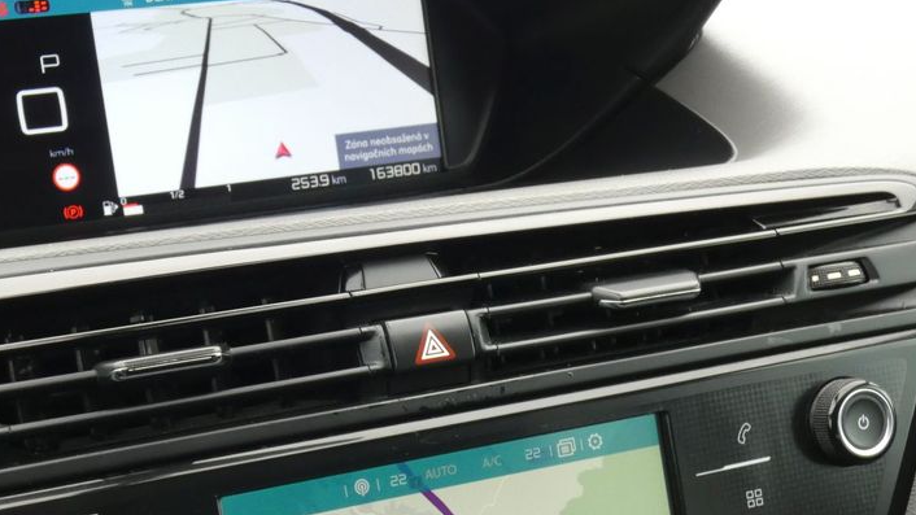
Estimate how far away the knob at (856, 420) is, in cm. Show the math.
Edges: (807, 420), (895, 420)
Real size: about 3.0 cm
Size in the image = 895 - 807 = 88 px
Focal length: about 1460 px
Depth = focal length * real size / size in the image = 1460 * 3.0 / 88 = 49.8 cm
